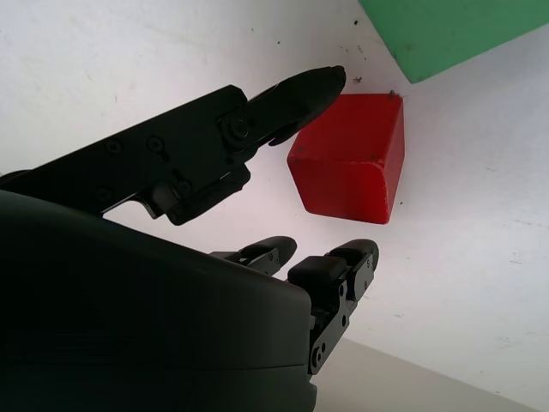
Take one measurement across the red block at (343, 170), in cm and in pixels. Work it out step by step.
Actual size ≈ 6.6 cm
Edge pixels: (336, 217), (355, 94)
Size in pixels = √((355 − 336)² + (217 − 94)²) = 124 px
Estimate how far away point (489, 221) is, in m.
0.22
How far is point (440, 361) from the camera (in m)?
0.47
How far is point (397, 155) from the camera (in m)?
0.17
